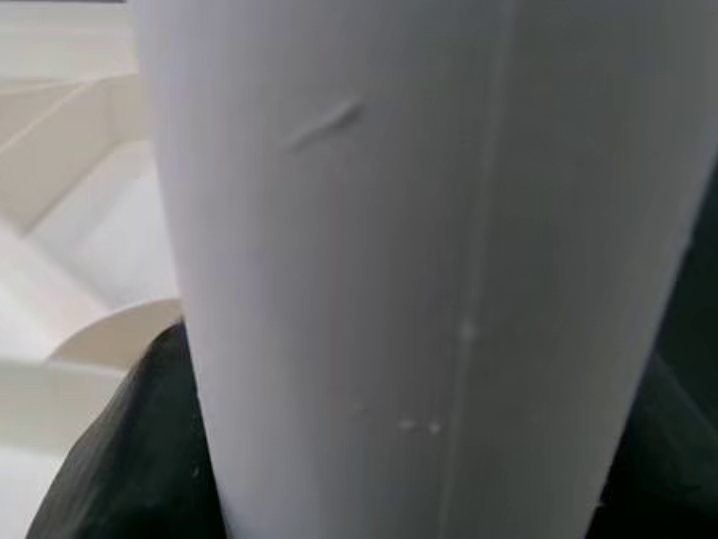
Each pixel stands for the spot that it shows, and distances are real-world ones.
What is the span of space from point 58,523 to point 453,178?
44mm

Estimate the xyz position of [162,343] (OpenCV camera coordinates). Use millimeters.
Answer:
(-22, 8, 70)

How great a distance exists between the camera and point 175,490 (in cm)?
5.6

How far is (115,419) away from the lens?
0.203 ft

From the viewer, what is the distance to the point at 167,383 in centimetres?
6.4

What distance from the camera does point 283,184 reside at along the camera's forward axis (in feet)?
0.16

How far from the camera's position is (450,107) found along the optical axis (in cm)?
4.3

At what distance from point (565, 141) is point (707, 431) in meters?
0.04

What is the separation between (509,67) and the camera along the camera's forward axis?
0.04m

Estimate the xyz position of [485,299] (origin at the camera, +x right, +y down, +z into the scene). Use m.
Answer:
(0.010, 0.002, 0.051)

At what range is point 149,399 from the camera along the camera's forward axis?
6.2cm

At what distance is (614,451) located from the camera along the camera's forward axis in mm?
60

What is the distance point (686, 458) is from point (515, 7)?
4.3 centimetres

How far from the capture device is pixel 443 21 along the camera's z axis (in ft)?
0.13

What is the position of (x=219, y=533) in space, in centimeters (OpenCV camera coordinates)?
(-1.3, 2.5, 6.1)
